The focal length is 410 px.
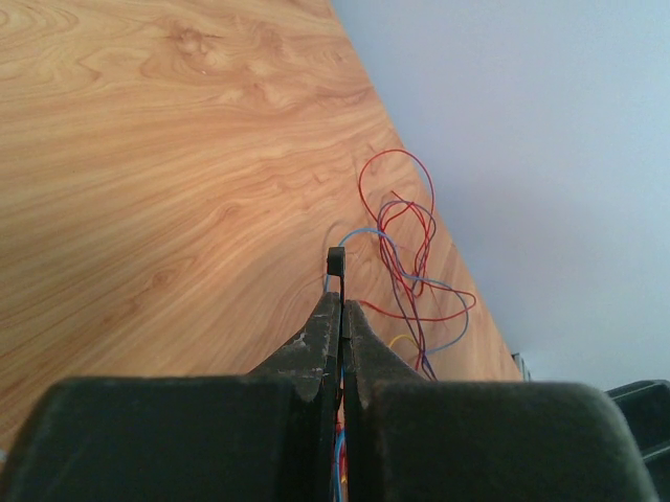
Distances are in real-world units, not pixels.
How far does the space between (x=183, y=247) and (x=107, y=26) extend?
0.114 metres

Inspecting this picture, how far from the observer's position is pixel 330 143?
364 mm

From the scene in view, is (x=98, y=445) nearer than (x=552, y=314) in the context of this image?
Yes

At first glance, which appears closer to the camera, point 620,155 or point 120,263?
point 120,263

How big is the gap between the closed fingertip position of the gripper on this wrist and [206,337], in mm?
65

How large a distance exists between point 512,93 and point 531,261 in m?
0.263

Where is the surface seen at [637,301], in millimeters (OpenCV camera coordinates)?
(461, 73, 631)

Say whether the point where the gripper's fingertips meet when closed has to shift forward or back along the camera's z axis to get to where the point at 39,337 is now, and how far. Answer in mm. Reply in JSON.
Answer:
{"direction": "back", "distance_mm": 26}

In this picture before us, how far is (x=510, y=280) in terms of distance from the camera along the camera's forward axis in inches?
26.91

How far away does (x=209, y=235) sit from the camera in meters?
0.200

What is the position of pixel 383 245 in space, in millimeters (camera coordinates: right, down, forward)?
(39, -9, 378)

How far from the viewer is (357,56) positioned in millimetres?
560

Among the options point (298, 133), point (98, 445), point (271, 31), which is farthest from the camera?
point (271, 31)

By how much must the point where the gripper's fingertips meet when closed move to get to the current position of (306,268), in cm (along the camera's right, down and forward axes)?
(-2.2, -1.0, 11.1)

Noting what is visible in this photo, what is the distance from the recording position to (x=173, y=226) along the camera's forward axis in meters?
0.183

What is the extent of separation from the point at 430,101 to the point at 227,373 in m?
0.552

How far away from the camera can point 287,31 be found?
0.379 meters

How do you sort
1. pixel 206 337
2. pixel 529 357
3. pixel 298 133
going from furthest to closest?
pixel 529 357 > pixel 298 133 > pixel 206 337

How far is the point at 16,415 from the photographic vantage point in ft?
0.367

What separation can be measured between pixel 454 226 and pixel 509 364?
234 millimetres

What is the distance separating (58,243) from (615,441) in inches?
6.30

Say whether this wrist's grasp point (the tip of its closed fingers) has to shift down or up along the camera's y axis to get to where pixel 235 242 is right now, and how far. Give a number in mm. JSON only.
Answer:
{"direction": "up", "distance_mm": 25}

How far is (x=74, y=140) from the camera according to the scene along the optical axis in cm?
15.7

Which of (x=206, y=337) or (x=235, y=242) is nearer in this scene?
(x=206, y=337)

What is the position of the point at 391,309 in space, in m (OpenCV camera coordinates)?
(0.042, 0.046, 0.344)

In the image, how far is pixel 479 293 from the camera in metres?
0.646

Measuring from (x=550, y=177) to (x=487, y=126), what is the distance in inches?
4.74
